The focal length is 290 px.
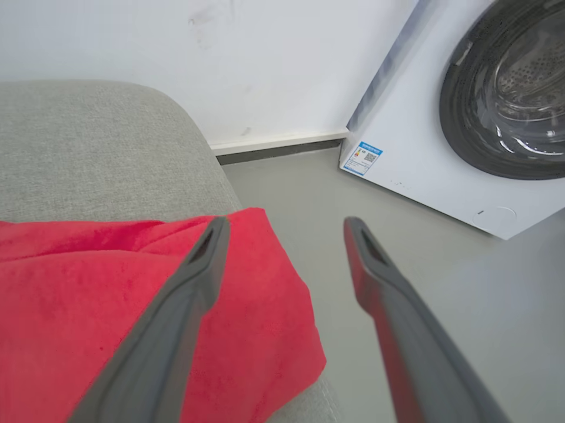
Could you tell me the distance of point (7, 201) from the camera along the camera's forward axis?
200mm

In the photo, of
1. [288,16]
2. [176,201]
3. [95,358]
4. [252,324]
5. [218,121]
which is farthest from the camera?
[218,121]

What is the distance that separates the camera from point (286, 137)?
0.820 meters

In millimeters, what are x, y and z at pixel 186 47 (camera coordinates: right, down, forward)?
(-168, -288, 498)

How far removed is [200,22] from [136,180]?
36.7cm

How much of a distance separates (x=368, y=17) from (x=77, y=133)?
0.640m

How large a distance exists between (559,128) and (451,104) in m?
0.268

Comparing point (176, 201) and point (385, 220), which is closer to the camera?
point (176, 201)

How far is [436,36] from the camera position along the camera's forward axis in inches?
21.23

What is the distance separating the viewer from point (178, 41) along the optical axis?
1.579 feet

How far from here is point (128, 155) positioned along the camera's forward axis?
0.268 metres

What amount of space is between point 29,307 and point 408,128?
76.4 cm

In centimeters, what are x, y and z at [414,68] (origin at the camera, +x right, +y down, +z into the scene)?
(27.4, -29.8, 59.1)

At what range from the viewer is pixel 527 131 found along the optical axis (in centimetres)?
63.1

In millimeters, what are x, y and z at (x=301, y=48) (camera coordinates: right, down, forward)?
(41, -352, 614)

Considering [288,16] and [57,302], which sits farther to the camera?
[288,16]

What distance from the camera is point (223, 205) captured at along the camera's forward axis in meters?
0.279

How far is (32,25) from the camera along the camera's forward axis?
0.369 meters

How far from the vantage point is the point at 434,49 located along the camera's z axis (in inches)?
21.82

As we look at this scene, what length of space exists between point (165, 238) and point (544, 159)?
0.852 meters

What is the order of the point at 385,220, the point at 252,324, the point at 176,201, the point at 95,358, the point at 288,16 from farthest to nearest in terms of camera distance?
the point at 385,220, the point at 288,16, the point at 176,201, the point at 252,324, the point at 95,358

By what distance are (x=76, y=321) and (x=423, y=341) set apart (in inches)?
6.81

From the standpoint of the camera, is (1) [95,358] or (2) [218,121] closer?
(1) [95,358]
